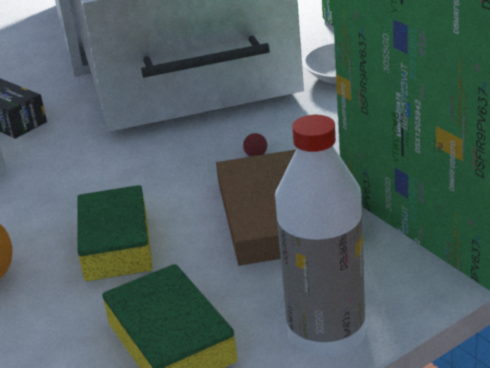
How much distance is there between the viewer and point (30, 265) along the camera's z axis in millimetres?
884

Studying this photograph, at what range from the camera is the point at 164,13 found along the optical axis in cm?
100.4

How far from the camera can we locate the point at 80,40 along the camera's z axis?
1.280 metres

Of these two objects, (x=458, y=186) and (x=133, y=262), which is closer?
(x=458, y=186)

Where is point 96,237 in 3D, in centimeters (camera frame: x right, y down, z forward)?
(-13.1, 4.7, 85.2)

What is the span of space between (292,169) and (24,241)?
0.343 meters

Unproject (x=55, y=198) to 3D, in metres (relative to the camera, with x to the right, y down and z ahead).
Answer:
(-0.192, 0.015, 0.977)

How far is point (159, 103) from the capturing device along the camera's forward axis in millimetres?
1055

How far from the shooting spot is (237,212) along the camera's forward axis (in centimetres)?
87.7

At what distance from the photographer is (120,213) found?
0.880 meters

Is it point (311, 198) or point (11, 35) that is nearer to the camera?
point (311, 198)

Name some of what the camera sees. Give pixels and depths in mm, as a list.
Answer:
- ball (255,144): 991 mm

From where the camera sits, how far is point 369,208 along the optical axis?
2.961ft

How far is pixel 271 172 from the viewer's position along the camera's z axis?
3.053 ft

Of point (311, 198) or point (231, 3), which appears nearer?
point (311, 198)

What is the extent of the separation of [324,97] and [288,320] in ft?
1.349

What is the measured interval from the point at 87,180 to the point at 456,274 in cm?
39.7

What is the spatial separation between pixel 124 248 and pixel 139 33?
27.1cm
